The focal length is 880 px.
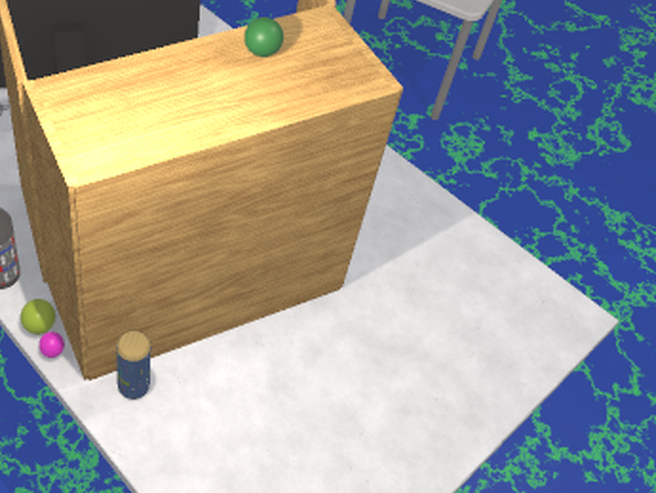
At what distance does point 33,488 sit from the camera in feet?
6.909

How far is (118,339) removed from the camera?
1361 millimetres

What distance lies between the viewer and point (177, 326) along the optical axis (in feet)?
4.789

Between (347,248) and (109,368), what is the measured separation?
44.6 centimetres

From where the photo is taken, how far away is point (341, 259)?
5.124ft

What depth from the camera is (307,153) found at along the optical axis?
4.125 ft

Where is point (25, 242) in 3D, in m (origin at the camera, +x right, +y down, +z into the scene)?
(-0.558, -0.001, 1.587)

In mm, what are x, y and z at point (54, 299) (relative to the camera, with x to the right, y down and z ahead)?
(-479, 98, 1522)

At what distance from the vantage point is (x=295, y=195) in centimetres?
132.8

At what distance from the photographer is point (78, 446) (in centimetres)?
218.6

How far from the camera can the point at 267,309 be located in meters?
1.569

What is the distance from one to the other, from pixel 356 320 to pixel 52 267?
0.542 m

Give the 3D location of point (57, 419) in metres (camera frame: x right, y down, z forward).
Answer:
(-0.678, 0.438, 2.213)

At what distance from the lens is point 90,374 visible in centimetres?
143.9
